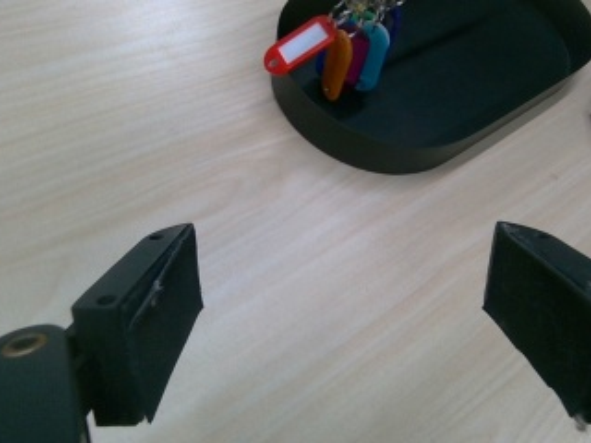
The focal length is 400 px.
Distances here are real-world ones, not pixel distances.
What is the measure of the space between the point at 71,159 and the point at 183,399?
5.47 inches

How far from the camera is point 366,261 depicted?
0.726 ft

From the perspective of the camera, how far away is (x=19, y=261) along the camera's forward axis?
0.19m

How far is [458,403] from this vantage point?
0.638ft

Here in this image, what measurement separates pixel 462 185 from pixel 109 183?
0.21 metres

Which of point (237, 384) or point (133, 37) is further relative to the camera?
point (133, 37)

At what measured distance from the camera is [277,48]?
23.1 centimetres

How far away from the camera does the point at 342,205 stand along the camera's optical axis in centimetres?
23.5

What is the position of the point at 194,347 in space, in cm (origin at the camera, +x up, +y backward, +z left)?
(-5.8, -18.5, 4.6)

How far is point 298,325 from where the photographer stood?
198mm

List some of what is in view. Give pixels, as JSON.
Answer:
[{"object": "tray", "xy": [429, 139]}]

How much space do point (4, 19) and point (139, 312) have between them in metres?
0.28

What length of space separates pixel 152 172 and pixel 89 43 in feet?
0.35

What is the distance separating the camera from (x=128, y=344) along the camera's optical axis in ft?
0.21

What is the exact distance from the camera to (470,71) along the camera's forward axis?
0.31 m

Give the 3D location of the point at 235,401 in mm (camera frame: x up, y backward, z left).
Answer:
(-80, -178, 27)

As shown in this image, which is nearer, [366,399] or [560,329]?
[560,329]

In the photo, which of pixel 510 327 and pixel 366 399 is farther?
pixel 366 399
